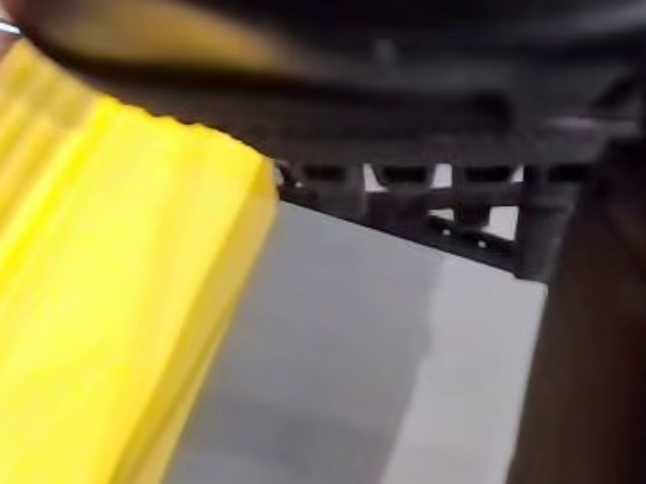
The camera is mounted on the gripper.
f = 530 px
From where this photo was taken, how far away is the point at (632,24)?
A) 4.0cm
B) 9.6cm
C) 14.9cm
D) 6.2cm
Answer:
A)
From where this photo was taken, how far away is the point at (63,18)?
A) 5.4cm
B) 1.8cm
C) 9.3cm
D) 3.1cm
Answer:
A)
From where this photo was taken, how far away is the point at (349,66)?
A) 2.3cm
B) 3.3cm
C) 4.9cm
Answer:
C)
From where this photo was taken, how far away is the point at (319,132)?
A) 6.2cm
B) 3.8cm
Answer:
A)
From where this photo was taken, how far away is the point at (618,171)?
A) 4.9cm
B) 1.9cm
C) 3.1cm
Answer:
A)
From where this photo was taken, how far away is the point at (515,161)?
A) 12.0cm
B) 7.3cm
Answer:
B)
